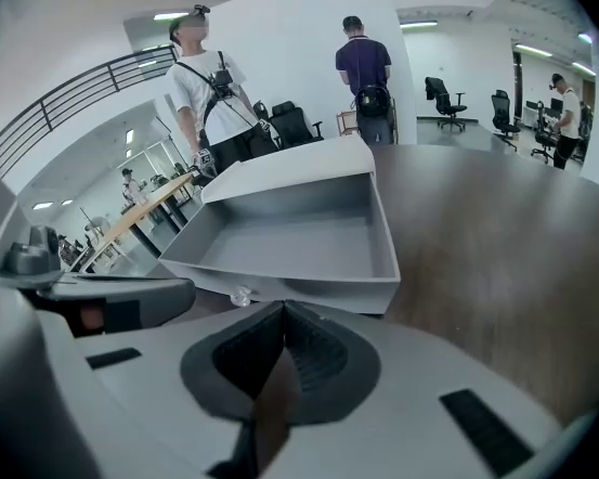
In this image, is the spot at pixel (291, 240) over 0.3 m away from the camera? Write 1 for yes and 0 for no.
0

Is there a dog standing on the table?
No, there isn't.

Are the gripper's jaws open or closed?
The gripper's jaws look closed or nearly closed, with their tips together.

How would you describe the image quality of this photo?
The room is brightly lit, but the wide-angle view is strongly distorted and the details are somewhat soft.

Estimate the extra distance from the camera to the spot at pixel (368, 128) compared with the spot at pixel (354, 250). (Unit: m) No need to be exact.
approximately 1.05 m

How much distance separates the camera from the spot at pixel (323, 261), in m? No need to be exact.
approximately 0.17 m

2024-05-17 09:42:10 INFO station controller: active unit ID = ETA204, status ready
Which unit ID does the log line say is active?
ETA204

